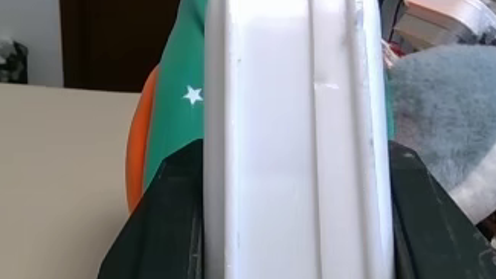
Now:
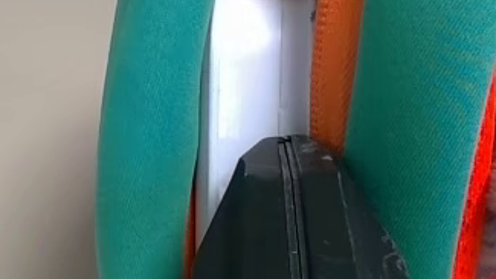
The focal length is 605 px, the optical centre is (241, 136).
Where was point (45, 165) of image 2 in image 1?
[27, 275]
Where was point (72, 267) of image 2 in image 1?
out of view
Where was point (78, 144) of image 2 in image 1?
[50, 253]
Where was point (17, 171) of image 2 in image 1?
out of view
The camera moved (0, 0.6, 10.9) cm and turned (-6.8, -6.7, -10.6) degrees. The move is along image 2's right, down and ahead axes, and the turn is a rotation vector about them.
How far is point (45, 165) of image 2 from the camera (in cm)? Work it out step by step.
Match in image 1: (27, 275)
Lens distortion: small
With the camera's turn undone = (27, 275) rotated by (6.8, 6.7, 10.6) degrees = (92, 165)
Disparity in x = 92 - 45 = 47 px
Pixels from centre = 92 - 241 = -149 px
Depth = (focal length * move right - pixels from centre * move ahead) / disparity = (605 * 0 - (-149) * 10.9) / 47 = (0 - (-1624.1)) / 47 = 1624.1 / 47 = 34.6 cm
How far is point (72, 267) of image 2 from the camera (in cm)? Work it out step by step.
Match in image 1: out of view, so can't triangulate
Depth by eye: about 29.1 cm
